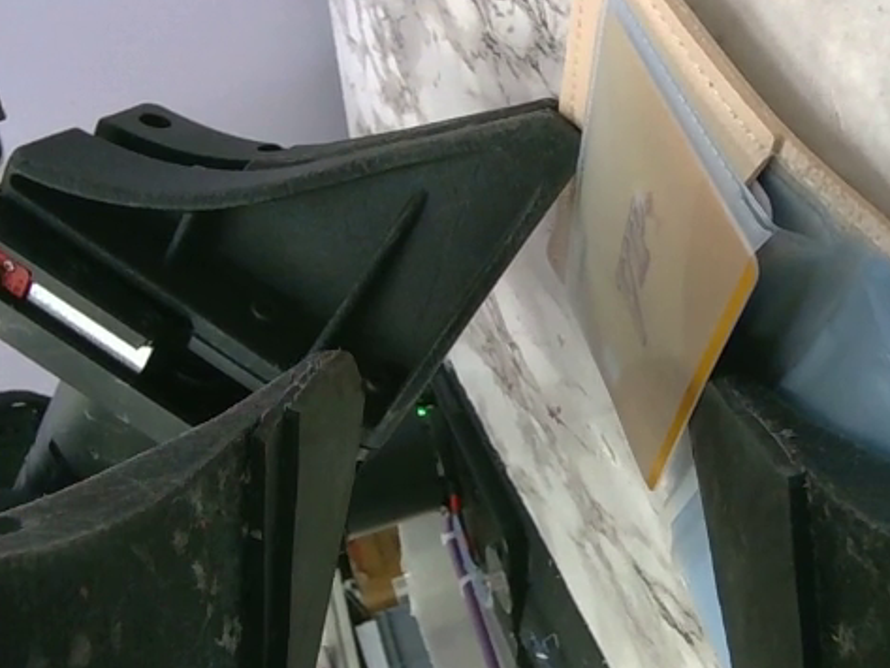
After img = np.flipud(img), which side of the yellow card near (650, 281) is the blue card near (875, 356) on, right or left? Return JSON.
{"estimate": "right"}
With x counting up from the image's left edge, would assigning the yellow card near (650, 281)'s x to the blue card near (875, 356) by mistake give an x that is too large or too small? Return JSON.
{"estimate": "too small"}
